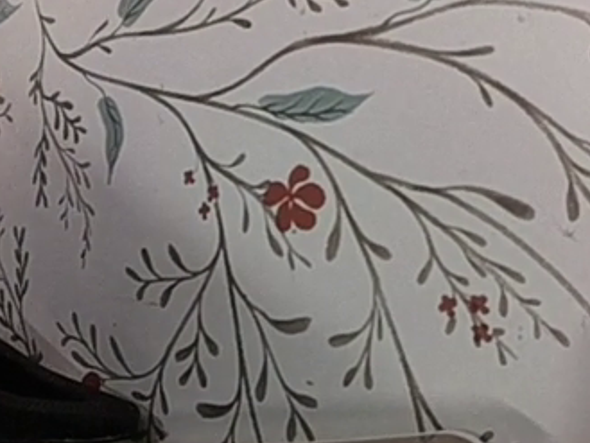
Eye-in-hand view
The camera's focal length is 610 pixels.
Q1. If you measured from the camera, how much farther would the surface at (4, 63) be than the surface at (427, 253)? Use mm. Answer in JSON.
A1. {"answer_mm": 107}

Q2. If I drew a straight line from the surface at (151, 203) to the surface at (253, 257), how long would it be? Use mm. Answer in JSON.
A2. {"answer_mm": 39}

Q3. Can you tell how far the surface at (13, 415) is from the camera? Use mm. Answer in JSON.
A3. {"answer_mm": 134}

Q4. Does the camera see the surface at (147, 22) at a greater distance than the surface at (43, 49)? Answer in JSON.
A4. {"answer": false}

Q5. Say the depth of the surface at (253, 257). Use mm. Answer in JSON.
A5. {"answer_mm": 142}

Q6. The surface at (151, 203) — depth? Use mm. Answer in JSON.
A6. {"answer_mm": 164}

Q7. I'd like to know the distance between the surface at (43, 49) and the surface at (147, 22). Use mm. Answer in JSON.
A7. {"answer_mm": 59}

